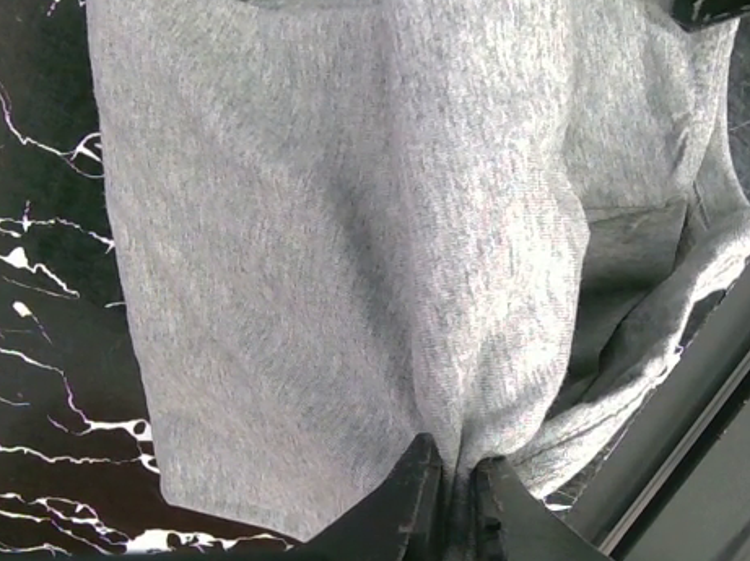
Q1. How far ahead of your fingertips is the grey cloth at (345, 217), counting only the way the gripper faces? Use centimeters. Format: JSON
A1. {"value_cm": 7.6}

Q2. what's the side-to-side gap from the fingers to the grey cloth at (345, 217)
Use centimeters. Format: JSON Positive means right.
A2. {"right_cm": -3.6}

